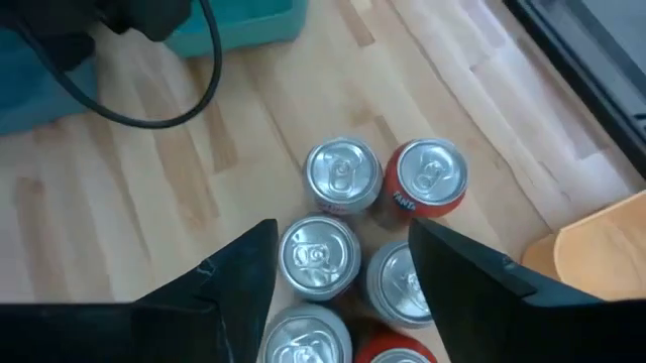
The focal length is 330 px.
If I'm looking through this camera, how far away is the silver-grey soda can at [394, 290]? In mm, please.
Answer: 227 millimeters
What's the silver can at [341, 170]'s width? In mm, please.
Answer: 60 millimeters
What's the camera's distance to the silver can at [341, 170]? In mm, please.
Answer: 250 millimeters
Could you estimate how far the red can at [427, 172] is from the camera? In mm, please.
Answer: 249 millimeters
